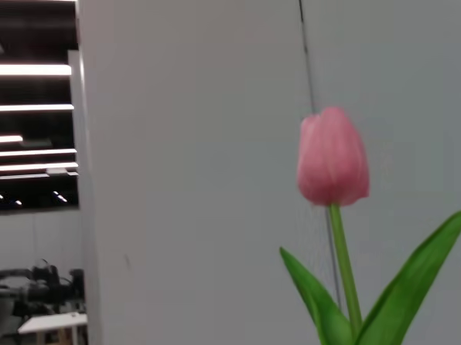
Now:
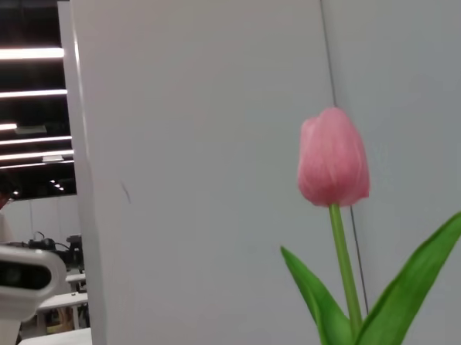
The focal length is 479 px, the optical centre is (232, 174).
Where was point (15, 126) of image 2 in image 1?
[20, 139]
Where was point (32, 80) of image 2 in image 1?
[38, 95]
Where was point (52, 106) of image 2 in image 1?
[58, 121]
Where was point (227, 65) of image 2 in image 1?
[222, 139]
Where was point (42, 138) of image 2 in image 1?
[46, 150]
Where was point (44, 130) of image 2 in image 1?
[49, 143]
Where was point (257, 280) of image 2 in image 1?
[245, 339]
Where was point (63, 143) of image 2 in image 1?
[68, 155]
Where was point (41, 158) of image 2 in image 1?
[45, 170]
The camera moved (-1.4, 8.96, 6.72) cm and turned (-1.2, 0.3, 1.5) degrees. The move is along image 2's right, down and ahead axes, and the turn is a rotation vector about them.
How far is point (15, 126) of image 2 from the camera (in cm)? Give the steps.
Same point in image 1: (20, 139)
Lens distortion: small
Without the rotation = (20, 139) rotated by (1.2, -0.3, -1.5) degrees = (16, 134)
Parallax in y = 134 - 126 = 8 px, too small to triangulate
Depth ≈ 601.1 cm
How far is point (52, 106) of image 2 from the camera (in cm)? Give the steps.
Same point in image 1: (58, 121)
Lens distortion: small
Without the rotation = (58, 121) rotated by (1.2, -0.3, -1.5) degrees = (53, 115)
Parallax in y = 115 - 106 = 9 px, too small to triangulate
Depth ≈ 618.6 cm
